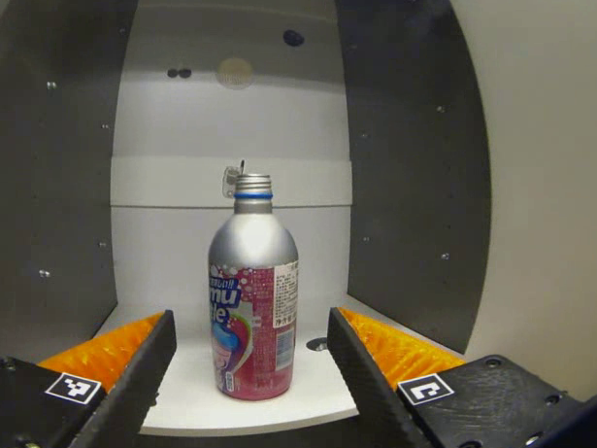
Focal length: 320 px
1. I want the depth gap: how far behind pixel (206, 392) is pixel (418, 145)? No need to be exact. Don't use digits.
Eight centimetres.
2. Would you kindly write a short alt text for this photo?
A silver and pink metal bottle on a white shelf, seen between two gripper fingers.
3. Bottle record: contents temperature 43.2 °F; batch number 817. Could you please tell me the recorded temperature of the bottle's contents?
The recorded temperature of the bottle's contents is 43.2 °F.
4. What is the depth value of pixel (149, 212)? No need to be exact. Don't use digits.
Thirty-six centimetres.
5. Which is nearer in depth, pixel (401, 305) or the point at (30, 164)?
The point at (30, 164).
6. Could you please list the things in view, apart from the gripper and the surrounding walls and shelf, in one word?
Bottle
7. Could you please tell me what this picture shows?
A silver and pink bottle stands on a white surface between dark side panels, with two black and orange gripper fingers in the foreground.
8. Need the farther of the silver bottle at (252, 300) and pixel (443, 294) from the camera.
Pixel (443, 294).
